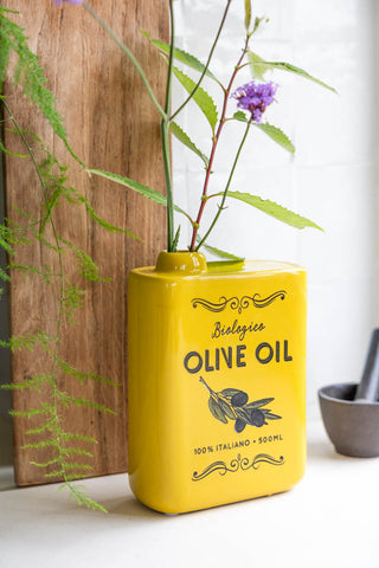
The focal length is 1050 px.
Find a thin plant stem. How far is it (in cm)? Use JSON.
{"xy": [213, 146], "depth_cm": 86.9}
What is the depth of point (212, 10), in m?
0.981
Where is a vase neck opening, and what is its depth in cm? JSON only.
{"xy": [181, 263], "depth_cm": 85.3}
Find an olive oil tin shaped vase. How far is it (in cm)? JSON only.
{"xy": [216, 380], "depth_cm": 85.4}
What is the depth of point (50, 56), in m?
0.883
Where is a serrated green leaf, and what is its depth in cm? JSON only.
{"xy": [135, 187], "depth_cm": 84.8}
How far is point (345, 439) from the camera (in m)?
0.973
